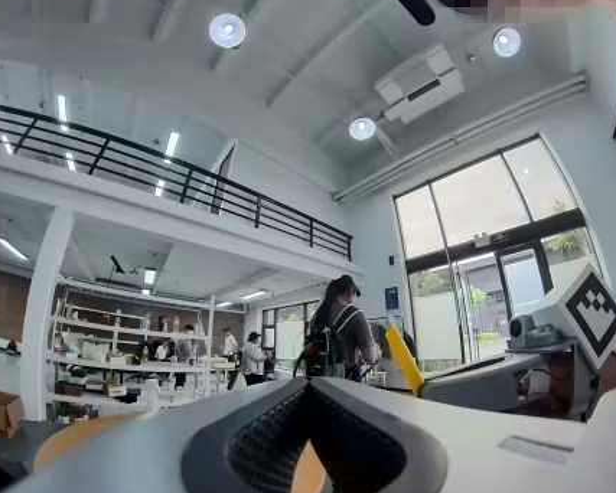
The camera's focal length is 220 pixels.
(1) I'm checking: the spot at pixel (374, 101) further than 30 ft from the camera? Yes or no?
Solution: no
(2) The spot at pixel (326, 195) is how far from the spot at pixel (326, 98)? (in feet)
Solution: around 7.2 ft
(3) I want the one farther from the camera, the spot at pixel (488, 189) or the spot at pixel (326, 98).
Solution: the spot at pixel (326, 98)
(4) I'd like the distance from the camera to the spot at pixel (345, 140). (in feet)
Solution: around 16.6 ft
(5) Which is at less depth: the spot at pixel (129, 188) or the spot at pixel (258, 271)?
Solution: the spot at pixel (129, 188)
